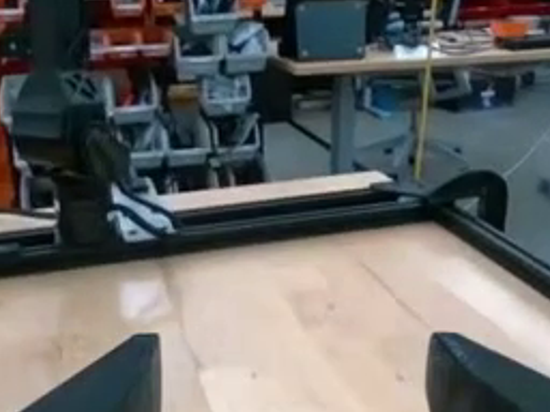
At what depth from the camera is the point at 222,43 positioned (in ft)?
7.619

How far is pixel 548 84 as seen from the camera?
484.2cm

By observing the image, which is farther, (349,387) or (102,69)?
(102,69)

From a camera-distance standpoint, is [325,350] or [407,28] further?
[407,28]

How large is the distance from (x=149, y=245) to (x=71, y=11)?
22.7 cm

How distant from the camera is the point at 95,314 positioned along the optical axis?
567 millimetres

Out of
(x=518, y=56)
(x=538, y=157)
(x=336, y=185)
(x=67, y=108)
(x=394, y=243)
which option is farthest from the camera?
(x=538, y=157)

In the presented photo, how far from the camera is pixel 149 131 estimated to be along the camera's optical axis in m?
2.389

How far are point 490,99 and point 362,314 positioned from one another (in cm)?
408.8

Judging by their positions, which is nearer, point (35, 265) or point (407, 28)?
point (35, 265)

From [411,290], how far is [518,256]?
0.368ft

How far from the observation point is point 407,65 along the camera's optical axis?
7.788 feet

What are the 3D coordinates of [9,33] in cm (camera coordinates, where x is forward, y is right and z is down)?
(233.1, -90.4, -58.7)

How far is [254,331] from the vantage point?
545mm

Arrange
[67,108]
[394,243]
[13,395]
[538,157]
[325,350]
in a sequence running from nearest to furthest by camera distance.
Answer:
[13,395], [325,350], [67,108], [394,243], [538,157]

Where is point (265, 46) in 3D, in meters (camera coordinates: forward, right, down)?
(2.350, -0.037, -0.530)

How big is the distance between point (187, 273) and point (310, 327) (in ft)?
0.484

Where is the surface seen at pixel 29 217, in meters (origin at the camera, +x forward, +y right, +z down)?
(0.740, -0.269, 0.013)

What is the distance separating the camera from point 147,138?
2.387 m

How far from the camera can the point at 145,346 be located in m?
0.097

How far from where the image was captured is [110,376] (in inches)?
3.33

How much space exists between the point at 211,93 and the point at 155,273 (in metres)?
1.775

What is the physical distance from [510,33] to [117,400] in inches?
115.54
